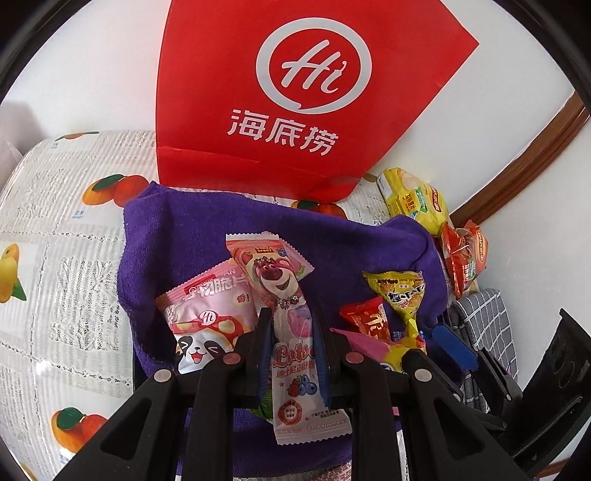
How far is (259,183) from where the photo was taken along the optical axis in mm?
227

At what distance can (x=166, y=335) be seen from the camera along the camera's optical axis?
0.131m

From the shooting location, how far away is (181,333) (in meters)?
0.117

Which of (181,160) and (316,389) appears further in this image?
(181,160)

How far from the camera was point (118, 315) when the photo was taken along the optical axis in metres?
0.136

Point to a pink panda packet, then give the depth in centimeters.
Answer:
[207, 318], 12.6 centimeters

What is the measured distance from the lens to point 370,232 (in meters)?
0.244

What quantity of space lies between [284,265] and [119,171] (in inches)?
9.00

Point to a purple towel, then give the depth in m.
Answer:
[207, 229], 0.182 m

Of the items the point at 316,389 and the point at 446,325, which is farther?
the point at 446,325

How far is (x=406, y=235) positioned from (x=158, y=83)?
1.020 feet

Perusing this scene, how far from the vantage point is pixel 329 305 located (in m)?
0.211

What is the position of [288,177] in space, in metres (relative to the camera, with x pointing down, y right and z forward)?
(-0.082, -0.003, 0.224)

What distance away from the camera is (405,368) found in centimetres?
12.7

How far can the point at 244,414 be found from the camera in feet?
0.451

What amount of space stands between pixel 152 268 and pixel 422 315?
11.27 inches

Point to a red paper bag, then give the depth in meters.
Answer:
(296, 93), 0.138 meters

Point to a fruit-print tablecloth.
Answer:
(55, 259)

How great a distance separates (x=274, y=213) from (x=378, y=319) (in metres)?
0.140

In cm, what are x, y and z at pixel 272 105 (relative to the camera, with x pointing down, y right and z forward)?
(-11.6, -1.4, 14.7)

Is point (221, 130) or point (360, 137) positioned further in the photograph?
point (360, 137)
